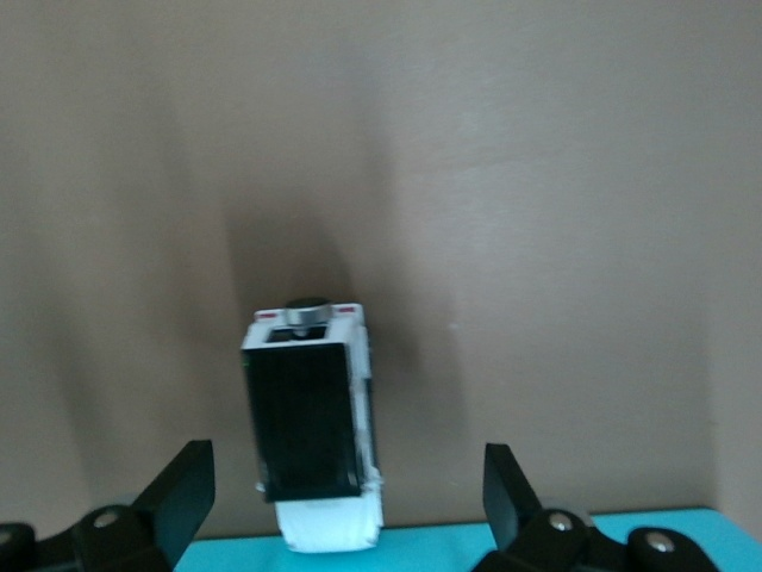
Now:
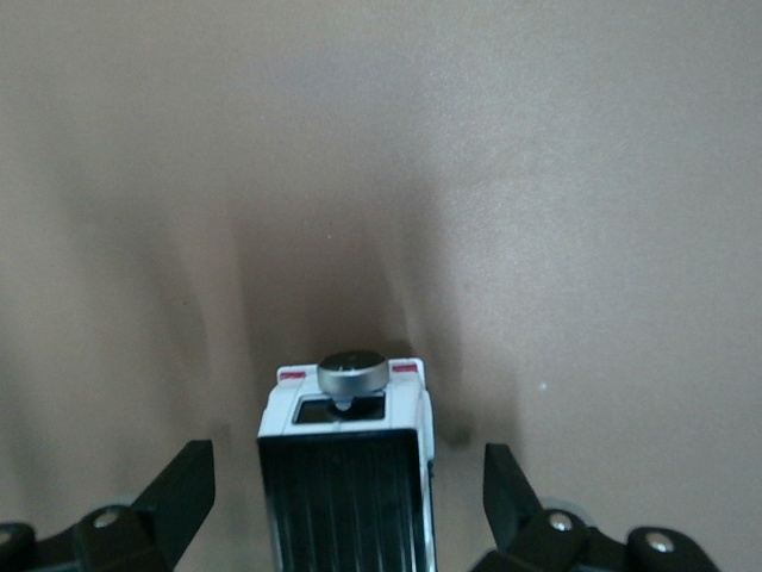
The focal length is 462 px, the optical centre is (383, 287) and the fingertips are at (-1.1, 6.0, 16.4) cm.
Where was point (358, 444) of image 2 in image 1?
[308, 353]
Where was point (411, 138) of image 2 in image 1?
[378, 131]
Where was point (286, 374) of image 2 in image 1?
[262, 315]
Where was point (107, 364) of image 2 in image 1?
[132, 314]
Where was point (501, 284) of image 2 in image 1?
[435, 250]
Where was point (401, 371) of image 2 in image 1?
[344, 311]
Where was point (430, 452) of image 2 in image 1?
[364, 369]
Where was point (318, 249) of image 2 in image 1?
[293, 222]
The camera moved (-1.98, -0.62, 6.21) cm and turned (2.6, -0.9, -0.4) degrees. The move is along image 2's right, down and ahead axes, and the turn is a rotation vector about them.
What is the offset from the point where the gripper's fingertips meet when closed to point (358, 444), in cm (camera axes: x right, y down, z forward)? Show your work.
Same point in image 1: (308, 353)
Lens distortion: small
Without the rotation = (308, 353) rotated by (-2.6, 0.9, 0.4) degrees = (314, 374)
Disparity in y = 374 − 444 = -70 px
Pixels from centre = 374 − 287 = 87 px
Depth = (focal length × move down − pixels from centre × move ahead) / disparity = (462 × (-0.62) − 87 × 6.21) / (-70) = (-286.44 − 540.27) / (-70) = -826.71 / (-70) = 11.8 cm
Right of the camera = (x − centre x) × depth / focal length = (358 − 383) × 11.8 / 462 = -0.6 cm
Down from the camera = (y − centre y) × depth / focal length = (444 − 287) × 11.8 / 462 = 4.0 cm
From the fingertips = (right, down, depth) − fingertips = (-0.6, 4.0, 11.8) − (-1.1, 6.0, 16.4) = (0.5, -2.0, -4.6) cm
Between the fingers? no
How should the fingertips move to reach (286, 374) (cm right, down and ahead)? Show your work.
Same point in image 1: (262, 315)
Lens distortion: small
Without the rotation = (262, 315) rotated by (-2.6, 0.9, 0.4) degrees = (269, 335)
Disparity in y = 335 − 374 = -39 px
Pixels from centre = 335 − 287 = 48 px
Depth = (focal length × move down − pixels from centre × move ahead) / disparity = (462 × (-0.62) − 48 × 6.21) / (-39) = (-286.44 − 298.08) / (-39) = -584.52 / (-39) = 15.0 cm
Right of the camera = (x − centre x) × depth / focal length = (286 − 383) × 15.0 / 462 = -3.1 cm
Down from the camera = (y − centre y) × depth / focal length = (374 − 287) × 15.0 / 462 = 2.8 cm
From the fingertips = (right, down, depth) − fingertips = (-3.1, 2.8, 15.0) − (-1.1, 6.0, 16.4) = (-2.0, -3.2, -1.4) cm
Between the fingers? no
